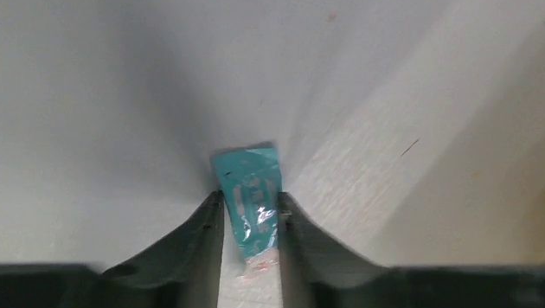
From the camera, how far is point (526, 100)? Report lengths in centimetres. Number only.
16.1
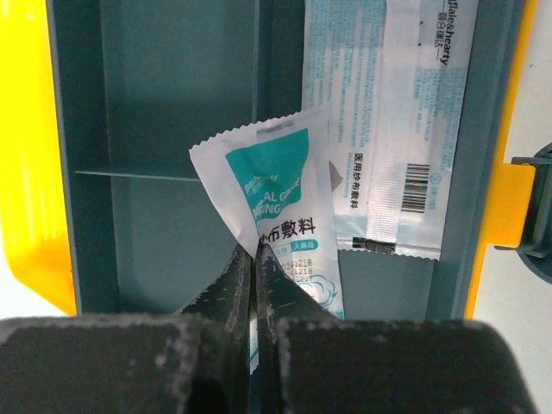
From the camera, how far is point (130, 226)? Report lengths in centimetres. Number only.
21.9
